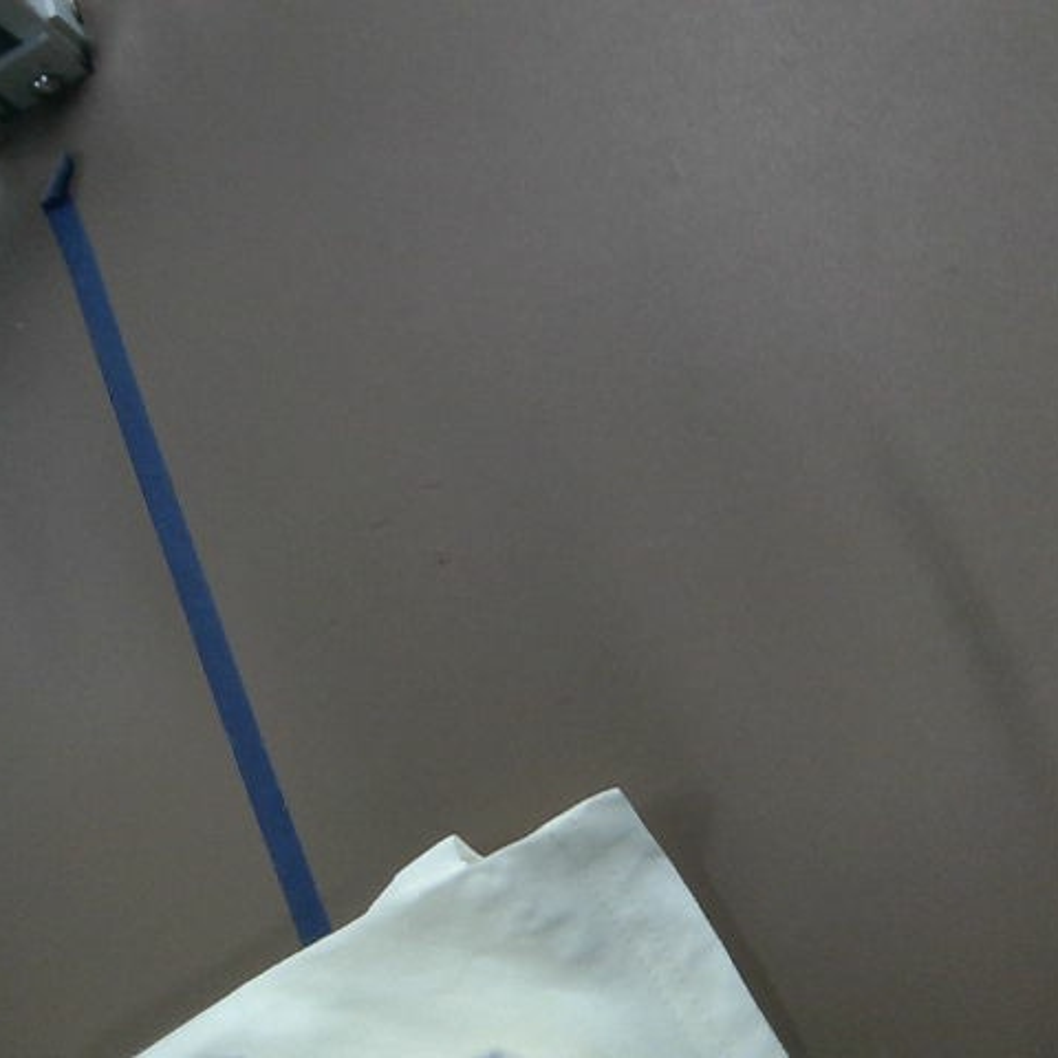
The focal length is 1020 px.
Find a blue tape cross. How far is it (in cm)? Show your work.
Position in the image: (210, 638)
Edge pixels: (55, 177), (313, 939)
Size in the image = √((313 - 55)² + (939 - 177)²) = 804 px
Actual size ≈ 24.7 cm
Depth = focal length · actual size / size in the image = 1020 · 24.7 / 804 = 31.3 cm
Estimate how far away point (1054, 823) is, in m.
0.243
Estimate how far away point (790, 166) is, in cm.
27.1
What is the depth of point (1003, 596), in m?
0.250
